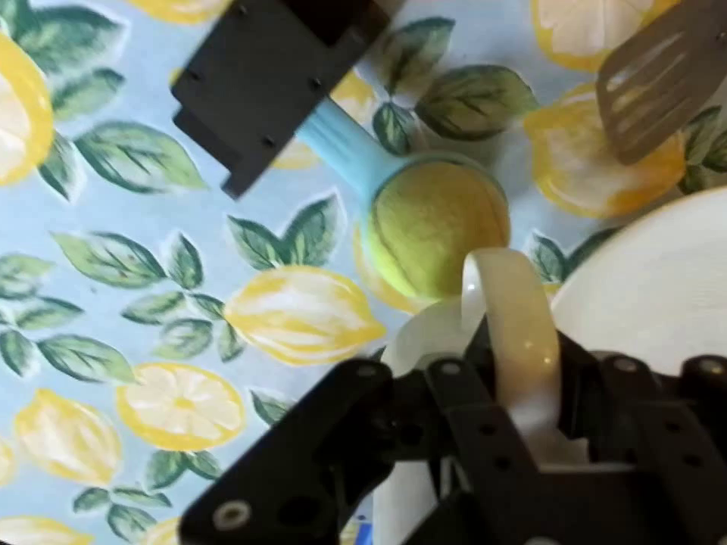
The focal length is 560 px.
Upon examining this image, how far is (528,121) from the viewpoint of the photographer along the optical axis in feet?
0.904

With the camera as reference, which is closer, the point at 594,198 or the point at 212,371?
the point at 594,198

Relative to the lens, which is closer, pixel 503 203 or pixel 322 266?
pixel 503 203

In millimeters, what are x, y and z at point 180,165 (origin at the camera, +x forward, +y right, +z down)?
(289, -91, -54)

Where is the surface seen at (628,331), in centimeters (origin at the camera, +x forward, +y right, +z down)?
(33.0, 16.4, 3.7)

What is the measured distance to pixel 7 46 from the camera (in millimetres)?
263

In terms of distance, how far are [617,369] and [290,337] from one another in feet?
0.790

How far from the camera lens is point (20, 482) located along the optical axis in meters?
0.402

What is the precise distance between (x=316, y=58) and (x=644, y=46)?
137 mm

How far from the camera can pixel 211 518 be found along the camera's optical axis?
0.281 feet

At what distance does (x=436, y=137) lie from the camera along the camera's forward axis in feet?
0.919

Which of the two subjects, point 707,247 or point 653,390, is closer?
point 653,390

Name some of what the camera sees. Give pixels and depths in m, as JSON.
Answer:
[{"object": "light-blue cup", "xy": [349, 141], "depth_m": 0.244}]

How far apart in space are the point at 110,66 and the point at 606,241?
255 mm

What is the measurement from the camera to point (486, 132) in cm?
27.8

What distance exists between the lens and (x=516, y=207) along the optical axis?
29.8 centimetres

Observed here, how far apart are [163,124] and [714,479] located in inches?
10.63

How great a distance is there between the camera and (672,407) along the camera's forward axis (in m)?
0.098
